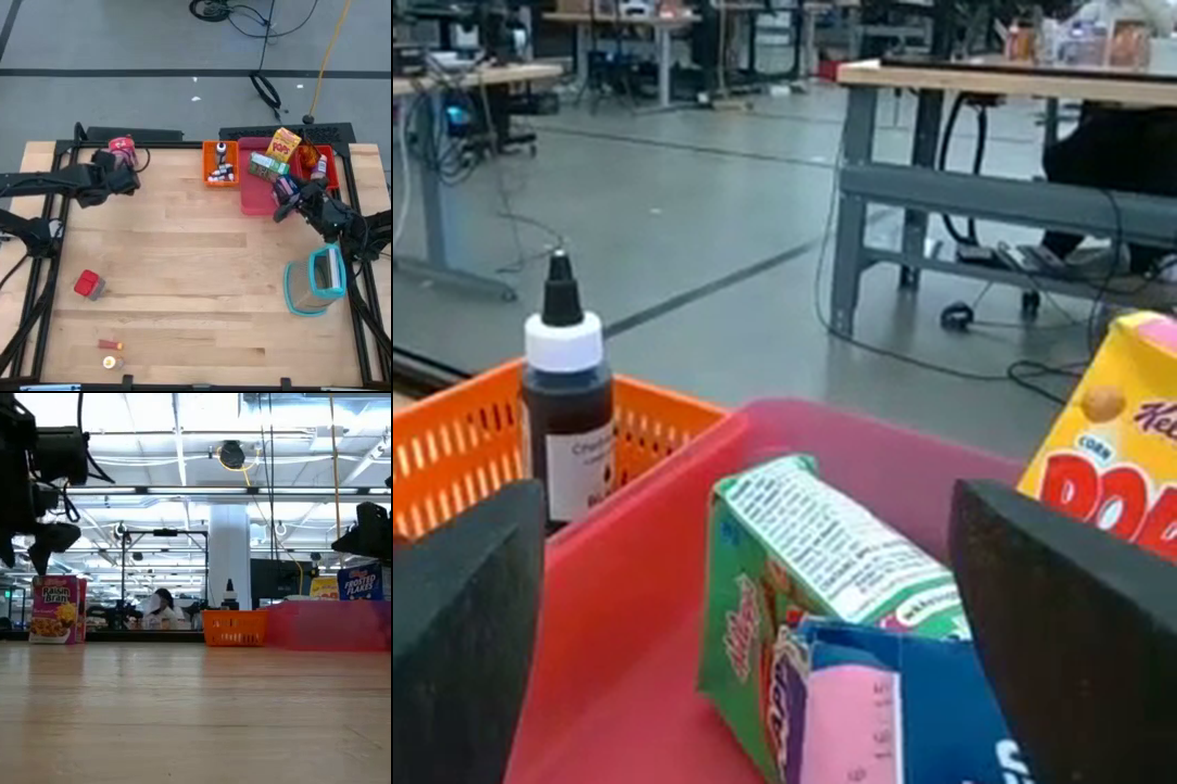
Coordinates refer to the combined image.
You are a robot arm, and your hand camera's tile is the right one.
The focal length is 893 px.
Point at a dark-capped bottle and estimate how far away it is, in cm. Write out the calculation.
Pixel: (567, 417)
Endpoints: (523, 395), (611, 388)
Span in the image = sqrt((611 - 523)**2 + (395 - 388)**2) = 88 px
Physical span ~ 3.1 cm
Distance = focal length * physical span / span in the image = 893 * 3.1 / 88 = 31.5 cm
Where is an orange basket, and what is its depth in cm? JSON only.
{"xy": [422, 483], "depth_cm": 34.7}
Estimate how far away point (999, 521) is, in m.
0.09
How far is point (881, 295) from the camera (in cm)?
318.5
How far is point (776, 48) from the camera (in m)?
6.35
